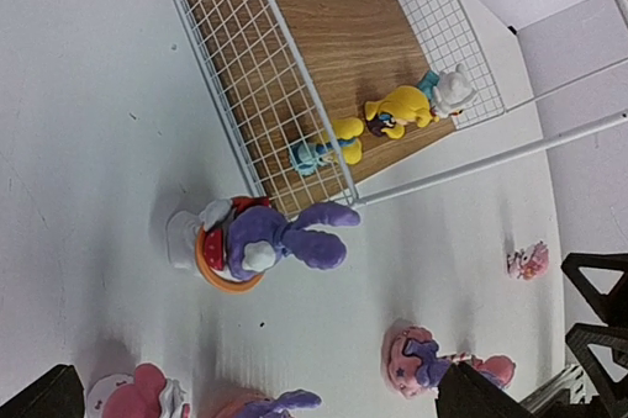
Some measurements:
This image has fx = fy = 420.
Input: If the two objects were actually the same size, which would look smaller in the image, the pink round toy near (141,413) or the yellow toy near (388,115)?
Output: the yellow toy
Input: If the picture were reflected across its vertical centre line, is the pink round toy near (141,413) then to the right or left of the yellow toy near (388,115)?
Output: right
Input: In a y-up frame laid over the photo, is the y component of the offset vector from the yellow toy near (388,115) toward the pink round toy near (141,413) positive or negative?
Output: negative
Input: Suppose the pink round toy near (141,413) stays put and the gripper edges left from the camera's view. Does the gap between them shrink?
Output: yes
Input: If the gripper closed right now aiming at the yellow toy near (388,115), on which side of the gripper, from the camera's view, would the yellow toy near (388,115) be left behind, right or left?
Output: right
